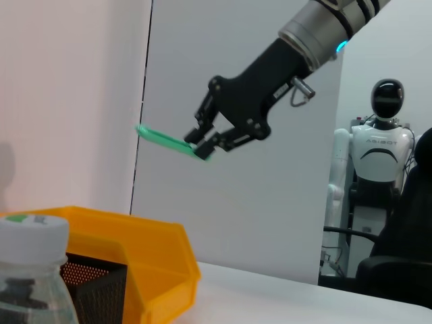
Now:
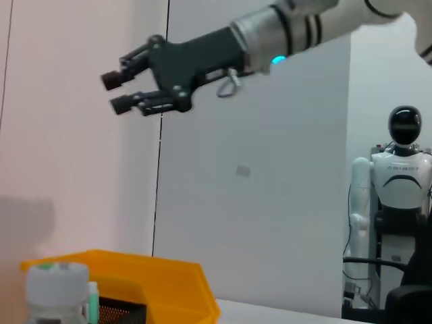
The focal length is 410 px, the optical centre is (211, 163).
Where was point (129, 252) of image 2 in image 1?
[107, 210]
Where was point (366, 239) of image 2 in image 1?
[339, 210]
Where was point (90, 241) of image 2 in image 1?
[66, 197]
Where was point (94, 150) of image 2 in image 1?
[72, 101]
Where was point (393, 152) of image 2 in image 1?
[373, 125]
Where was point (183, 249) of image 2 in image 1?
[162, 210]
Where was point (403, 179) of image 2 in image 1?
[380, 153]
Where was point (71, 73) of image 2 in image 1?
[50, 12]
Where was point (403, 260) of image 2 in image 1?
[374, 232]
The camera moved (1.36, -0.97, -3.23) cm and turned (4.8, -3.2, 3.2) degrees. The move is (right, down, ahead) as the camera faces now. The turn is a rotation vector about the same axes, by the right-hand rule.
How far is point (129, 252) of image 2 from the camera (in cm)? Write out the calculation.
In image 1: (107, 210)
Lens distortion: small
With the camera's turn undone = (107, 210) rotated by (-4.8, 3.2, -3.2) degrees = (134, 250)
Shift in x = 134 - 129 = 5 px, too small to triangulate
Depth: about 82.6 cm
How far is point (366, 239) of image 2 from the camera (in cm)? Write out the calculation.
In image 1: (339, 210)
Lens distortion: small
With the camera's turn undone = (339, 210) rotated by (-4.8, 3.2, -3.2) degrees = (370, 238)
Shift in x = 370 - 366 = 4 px, too small to triangulate
Depth: about 224.8 cm
